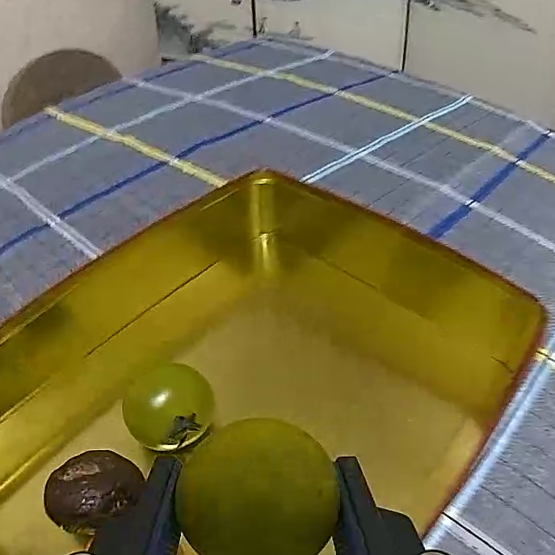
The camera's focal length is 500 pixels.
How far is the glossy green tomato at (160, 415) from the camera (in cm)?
20.2
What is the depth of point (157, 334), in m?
0.253
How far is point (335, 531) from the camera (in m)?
0.104
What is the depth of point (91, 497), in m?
0.163
